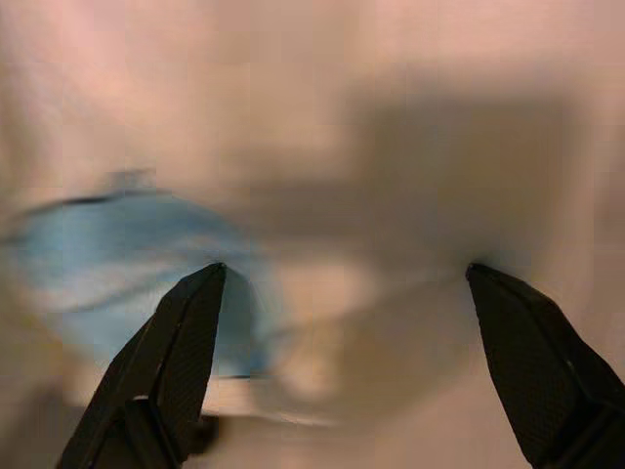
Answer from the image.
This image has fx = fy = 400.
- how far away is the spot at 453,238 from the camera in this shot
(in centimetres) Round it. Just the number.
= 11
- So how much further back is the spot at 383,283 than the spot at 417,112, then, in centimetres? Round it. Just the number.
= 2
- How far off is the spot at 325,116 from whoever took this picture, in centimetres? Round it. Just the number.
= 9
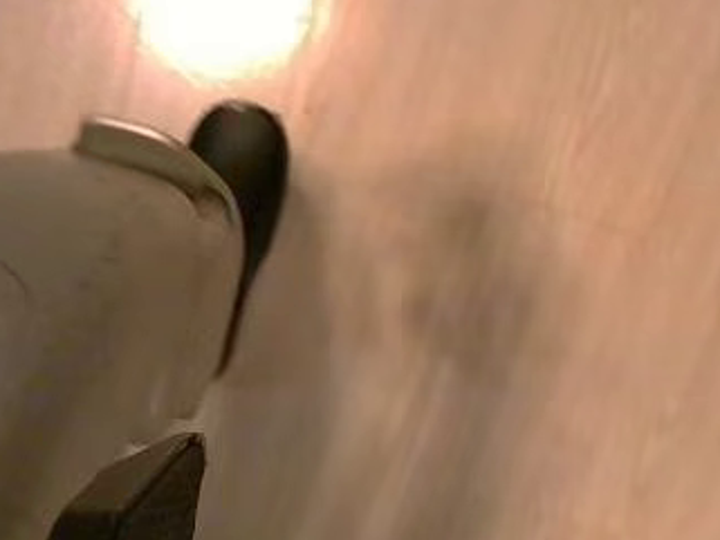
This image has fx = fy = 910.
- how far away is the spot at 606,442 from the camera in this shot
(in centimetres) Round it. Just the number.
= 64
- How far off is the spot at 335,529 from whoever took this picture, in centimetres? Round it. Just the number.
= 64
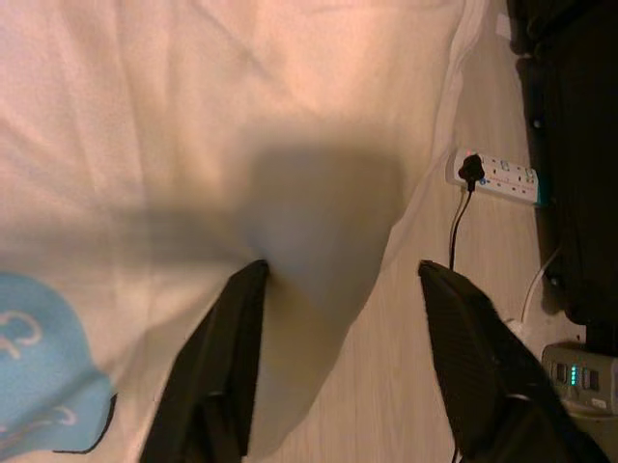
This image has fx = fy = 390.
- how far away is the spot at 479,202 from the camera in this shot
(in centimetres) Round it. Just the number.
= 65
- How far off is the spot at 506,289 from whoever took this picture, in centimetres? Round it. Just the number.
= 62
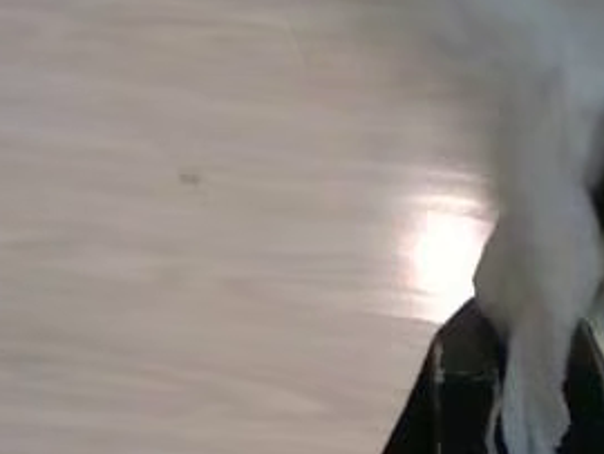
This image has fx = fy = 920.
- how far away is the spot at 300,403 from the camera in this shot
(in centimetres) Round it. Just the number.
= 63
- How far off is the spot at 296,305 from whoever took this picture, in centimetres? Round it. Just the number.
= 62
